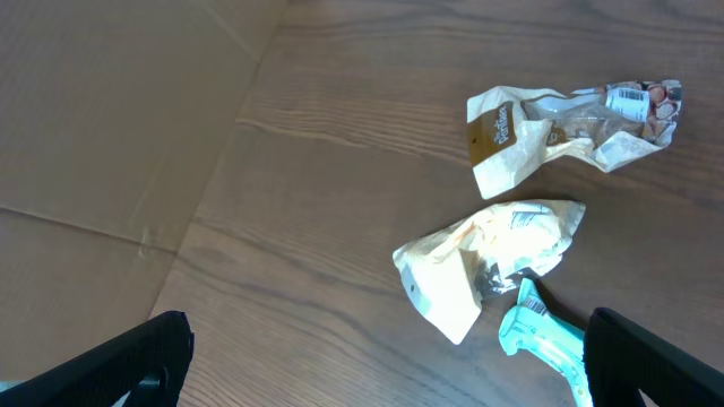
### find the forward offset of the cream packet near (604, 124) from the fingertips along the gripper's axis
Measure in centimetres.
Looks like 30.2 cm.

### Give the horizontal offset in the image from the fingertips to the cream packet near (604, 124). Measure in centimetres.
It comes to 24.7 cm to the right.

